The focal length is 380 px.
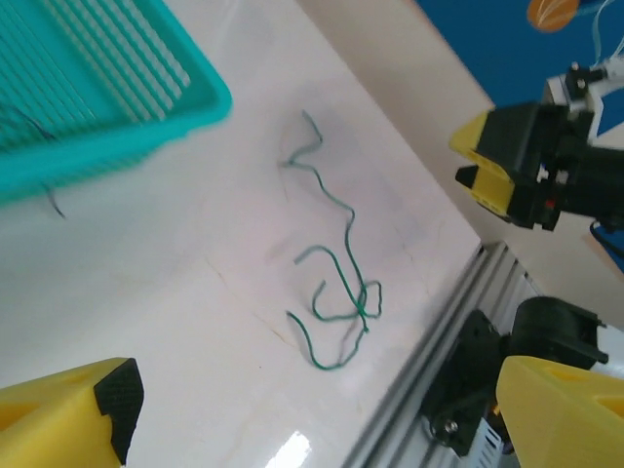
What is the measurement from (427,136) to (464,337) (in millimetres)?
375

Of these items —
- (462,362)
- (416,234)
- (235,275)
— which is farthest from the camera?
(416,234)

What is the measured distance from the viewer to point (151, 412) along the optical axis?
0.26m

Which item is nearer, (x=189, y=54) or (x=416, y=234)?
(x=189, y=54)

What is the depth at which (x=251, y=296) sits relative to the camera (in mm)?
349

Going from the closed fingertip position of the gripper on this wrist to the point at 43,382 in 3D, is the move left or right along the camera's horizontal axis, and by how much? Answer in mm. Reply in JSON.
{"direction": "left", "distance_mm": 57}

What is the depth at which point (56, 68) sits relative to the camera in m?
0.33

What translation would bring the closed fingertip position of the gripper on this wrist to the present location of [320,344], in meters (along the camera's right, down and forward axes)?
(0.006, 0.072, 0.275)

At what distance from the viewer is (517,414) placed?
8.6cm

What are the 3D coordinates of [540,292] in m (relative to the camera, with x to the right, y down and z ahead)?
(0.412, 0.106, 0.687)

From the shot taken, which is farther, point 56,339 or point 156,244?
point 156,244

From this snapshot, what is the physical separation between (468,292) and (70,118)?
0.53m

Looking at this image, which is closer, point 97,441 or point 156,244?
point 97,441

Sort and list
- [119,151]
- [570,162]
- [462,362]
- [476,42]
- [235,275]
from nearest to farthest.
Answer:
[119,151]
[570,162]
[235,275]
[462,362]
[476,42]

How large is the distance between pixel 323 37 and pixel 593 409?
696 millimetres

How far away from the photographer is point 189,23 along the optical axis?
0.47 m

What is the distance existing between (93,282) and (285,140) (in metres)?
0.28

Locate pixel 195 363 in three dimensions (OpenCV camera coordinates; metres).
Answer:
(-0.090, 0.100, 0.295)

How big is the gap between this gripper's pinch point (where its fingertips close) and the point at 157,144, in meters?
0.20

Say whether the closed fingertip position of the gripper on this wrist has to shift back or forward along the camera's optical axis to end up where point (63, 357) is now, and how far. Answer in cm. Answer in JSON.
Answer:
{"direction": "forward", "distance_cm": 15.5}

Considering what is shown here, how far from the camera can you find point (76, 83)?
13.33 inches

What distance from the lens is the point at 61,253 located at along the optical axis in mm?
276

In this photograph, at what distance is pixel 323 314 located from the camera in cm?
38.7

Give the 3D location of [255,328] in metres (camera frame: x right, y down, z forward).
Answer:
(-0.050, 0.083, 0.338)

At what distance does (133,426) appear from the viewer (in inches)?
3.64

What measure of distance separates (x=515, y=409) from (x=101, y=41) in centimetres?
39.5

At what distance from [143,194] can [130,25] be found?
5.49 inches
